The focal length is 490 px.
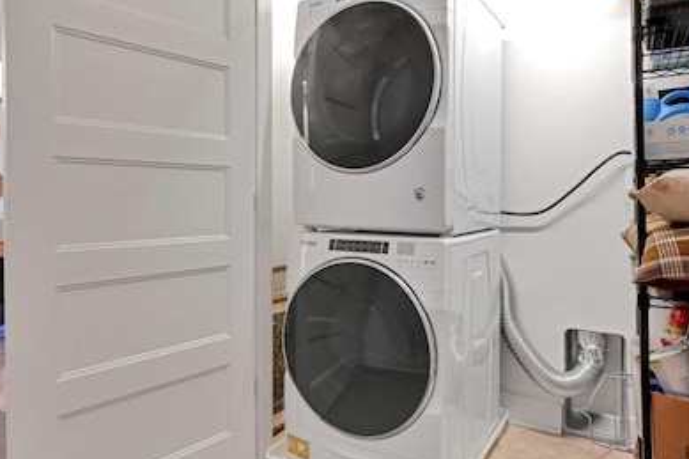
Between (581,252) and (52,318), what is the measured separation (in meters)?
1.94

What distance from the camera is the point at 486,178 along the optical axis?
6.24ft

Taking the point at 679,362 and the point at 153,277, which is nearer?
the point at 679,362

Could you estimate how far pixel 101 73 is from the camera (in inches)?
54.4

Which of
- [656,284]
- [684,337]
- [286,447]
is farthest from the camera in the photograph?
[286,447]

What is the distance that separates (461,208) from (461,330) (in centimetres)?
40

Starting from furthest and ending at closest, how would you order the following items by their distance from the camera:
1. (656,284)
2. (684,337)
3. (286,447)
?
(286,447) > (684,337) > (656,284)

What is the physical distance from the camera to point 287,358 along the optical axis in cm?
182

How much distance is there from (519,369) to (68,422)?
1773 mm

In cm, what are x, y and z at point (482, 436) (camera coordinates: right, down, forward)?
(55, 82, 192)

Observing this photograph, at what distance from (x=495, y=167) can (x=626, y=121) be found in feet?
1.85

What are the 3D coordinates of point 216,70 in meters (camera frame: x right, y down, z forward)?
(-0.42, -0.53, 1.66)

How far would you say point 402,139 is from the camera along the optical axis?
1.57 meters

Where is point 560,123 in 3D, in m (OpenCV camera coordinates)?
(0.96, -0.47, 2.11)

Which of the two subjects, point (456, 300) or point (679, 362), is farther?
point (456, 300)

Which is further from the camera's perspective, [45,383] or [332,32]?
[332,32]

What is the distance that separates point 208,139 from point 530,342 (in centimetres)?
161

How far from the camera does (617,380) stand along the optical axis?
2.06 metres

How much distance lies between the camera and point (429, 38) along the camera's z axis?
4.95 feet

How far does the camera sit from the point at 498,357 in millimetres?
2118

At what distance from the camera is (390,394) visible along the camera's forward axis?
5.26 ft

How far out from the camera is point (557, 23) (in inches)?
82.2

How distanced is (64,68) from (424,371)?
132cm
